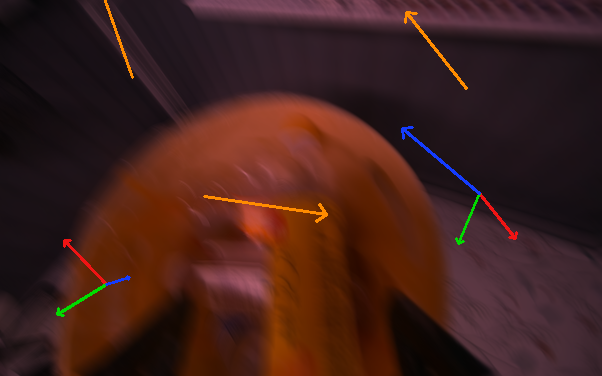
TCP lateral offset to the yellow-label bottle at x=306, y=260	1.2 cm to the right
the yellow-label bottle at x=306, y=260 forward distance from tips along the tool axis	3.6 cm
